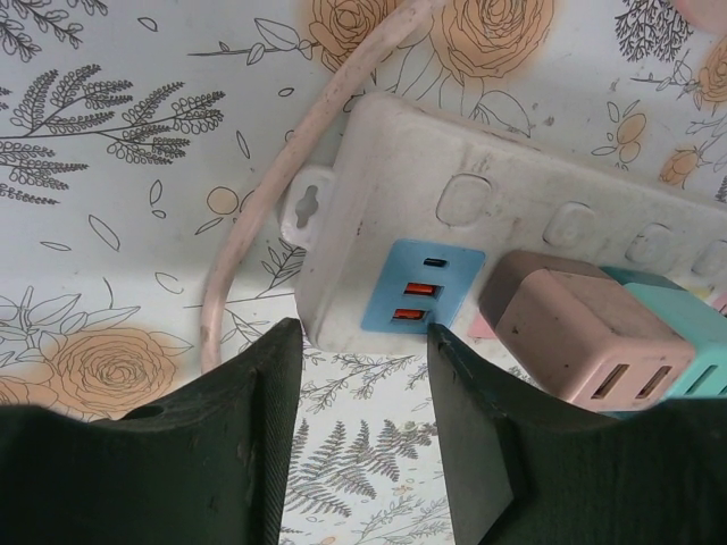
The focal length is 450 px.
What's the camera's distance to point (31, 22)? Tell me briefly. Measured from the camera, point (31, 22) is 3.9 inches away.
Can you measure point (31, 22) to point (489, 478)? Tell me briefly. The vector from point (31, 22) to point (489, 478) has a length of 5.2 inches.
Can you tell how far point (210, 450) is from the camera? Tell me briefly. The estimated depth of point (210, 450) from the camera is 2.5 inches.
